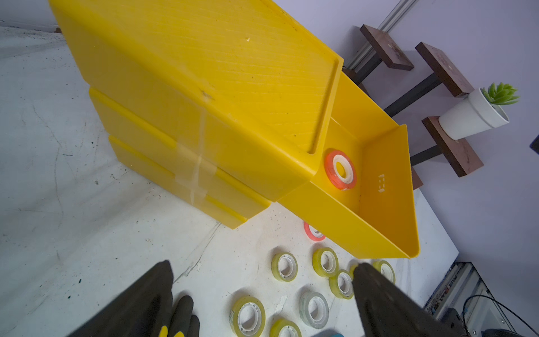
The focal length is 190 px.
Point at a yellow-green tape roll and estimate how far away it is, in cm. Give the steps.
Location: (248, 314)
Endpoints: (229, 316), (265, 316)
Span in pixels = 265 - 229 = 36 px
Real span ≈ 5.1 cm
Depth = focal length · real span / span in pixels = 190 · 5.1 / 36 = 26.9 cm
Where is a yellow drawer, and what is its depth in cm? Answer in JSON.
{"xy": [197, 174], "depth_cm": 20.8}
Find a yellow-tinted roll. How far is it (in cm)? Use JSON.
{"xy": [343, 291], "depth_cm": 35.0}
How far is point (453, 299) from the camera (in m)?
0.47
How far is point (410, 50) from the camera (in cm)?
60.5
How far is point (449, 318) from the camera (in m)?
0.44
